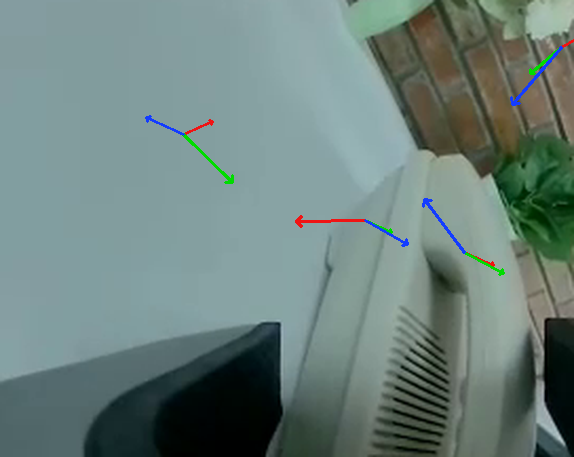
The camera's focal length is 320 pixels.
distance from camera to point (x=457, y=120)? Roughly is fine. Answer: Looks like 451 mm.
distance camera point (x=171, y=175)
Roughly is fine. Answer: Depth: 120 mm.
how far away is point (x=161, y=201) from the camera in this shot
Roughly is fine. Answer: The depth is 115 mm.
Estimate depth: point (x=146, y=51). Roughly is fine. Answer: About 121 mm from the camera.
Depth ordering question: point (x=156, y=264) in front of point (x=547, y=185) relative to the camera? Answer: Yes.
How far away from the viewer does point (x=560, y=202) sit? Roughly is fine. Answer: I'd estimate 335 mm.
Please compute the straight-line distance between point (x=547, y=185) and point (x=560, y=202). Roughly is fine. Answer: 44 mm
